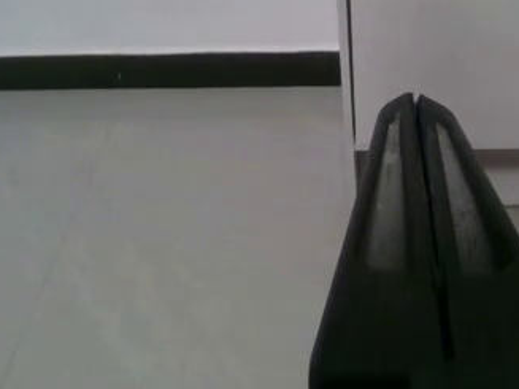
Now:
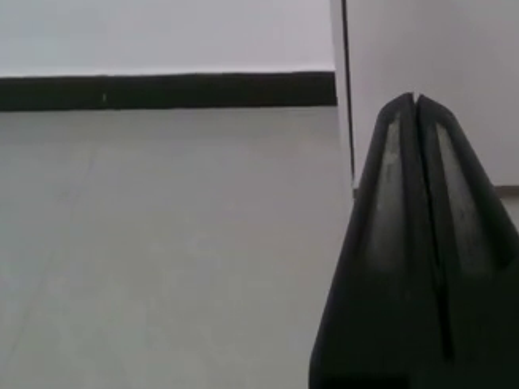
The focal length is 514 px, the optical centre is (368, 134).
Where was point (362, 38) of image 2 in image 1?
[364, 2]
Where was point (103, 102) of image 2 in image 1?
[119, 80]
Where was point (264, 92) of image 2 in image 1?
[270, 72]
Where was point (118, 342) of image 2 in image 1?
[135, 296]
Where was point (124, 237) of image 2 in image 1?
[139, 203]
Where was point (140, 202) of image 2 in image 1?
[154, 172]
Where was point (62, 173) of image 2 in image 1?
[80, 146]
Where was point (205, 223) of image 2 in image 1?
[215, 190]
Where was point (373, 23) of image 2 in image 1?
out of view
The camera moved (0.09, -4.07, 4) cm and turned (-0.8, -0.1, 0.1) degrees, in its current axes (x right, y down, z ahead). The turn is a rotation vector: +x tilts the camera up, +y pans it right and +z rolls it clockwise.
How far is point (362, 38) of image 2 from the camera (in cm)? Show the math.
In image 1: (364, 2)
Lens distortion: small
Corrected for the turn = (364, 2) rotated by (0.8, 0.1, -0.1) degrees = (365, -6)
Disparity in y = -6 - 38 = -44 px
Pixels from centre = -6 - 134 = -140 px
Depth = (focal length * move down - pixels from centre * move ahead) / disparity = (514 * (-4.07) - (-140) * 4) / (-44) = (-2091.98 - (-560)) / (-44) = -1531.98 / (-44) = 34.8 cm
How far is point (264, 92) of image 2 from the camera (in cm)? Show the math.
In image 1: (270, 72)
Lens distortion: small
Corrected for the turn = (270, 72) rotated by (0.8, 0.1, -0.1) degrees = (271, 65)
Disparity in y = 65 - 92 = -27 px
Pixels from centre = 65 - 134 = -69 px
Depth = (focal length * move down - pixels from centre * move ahead) / disparity = (514 * (-4.07) - (-69) * 4) / (-27) = (-2091.98 - (-276)) / (-27) = -1815.98 / (-27) = 67.3 cm
